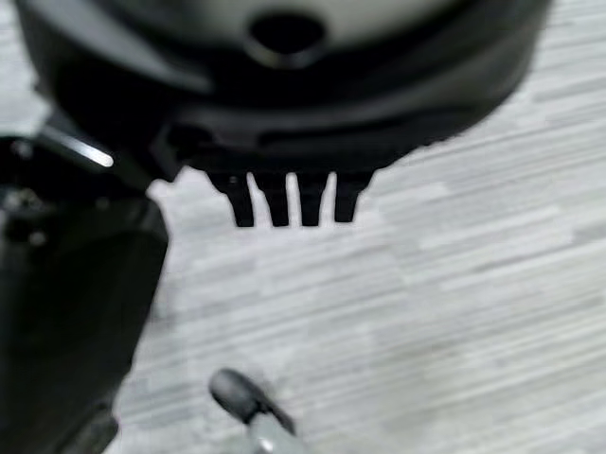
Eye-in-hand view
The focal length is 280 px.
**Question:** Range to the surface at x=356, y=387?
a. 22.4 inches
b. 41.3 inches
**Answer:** a

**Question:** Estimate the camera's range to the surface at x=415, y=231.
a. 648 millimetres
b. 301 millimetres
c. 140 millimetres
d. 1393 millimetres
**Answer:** a

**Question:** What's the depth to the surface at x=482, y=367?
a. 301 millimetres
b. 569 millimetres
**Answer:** b

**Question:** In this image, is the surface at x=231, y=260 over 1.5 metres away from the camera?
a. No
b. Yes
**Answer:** a

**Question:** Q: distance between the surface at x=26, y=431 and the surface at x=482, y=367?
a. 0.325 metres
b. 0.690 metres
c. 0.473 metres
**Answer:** b

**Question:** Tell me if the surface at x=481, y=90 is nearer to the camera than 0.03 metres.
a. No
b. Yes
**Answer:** a

